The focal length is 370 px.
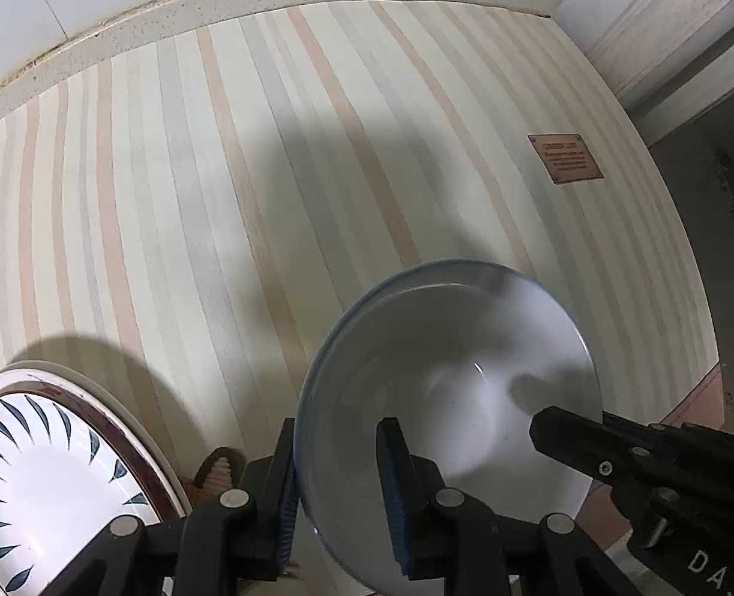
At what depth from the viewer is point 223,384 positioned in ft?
0.643

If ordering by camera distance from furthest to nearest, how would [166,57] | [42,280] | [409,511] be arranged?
[166,57] > [42,280] > [409,511]

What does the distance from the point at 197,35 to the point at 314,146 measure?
17.0cm

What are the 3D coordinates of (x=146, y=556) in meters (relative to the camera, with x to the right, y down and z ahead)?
(-0.046, 0.054, 0.053)

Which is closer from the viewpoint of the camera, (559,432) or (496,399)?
(559,432)

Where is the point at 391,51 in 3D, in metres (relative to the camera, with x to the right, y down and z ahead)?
(0.025, -0.213, 0.267)

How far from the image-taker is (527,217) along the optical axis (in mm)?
256

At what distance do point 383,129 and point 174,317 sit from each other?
19.0 centimetres

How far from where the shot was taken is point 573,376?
13.8cm

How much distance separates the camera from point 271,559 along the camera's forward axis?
0.059 m

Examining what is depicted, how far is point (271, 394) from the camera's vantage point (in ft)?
0.658

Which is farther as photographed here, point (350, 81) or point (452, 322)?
point (350, 81)

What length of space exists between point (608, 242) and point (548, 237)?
7.3 cm

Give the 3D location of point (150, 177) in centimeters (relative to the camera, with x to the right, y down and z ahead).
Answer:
(-14.4, -8.5, 20.9)

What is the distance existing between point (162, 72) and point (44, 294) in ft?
0.643

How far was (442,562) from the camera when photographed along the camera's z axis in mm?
62

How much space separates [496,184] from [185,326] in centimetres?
23.4

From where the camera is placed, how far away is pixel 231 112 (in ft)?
0.750

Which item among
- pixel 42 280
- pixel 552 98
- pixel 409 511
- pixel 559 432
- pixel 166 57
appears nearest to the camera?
pixel 409 511

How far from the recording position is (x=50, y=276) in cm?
18.4

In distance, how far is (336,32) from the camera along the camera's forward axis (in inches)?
10.29

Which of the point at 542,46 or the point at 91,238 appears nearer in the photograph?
the point at 91,238

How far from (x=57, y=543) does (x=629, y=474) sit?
314mm
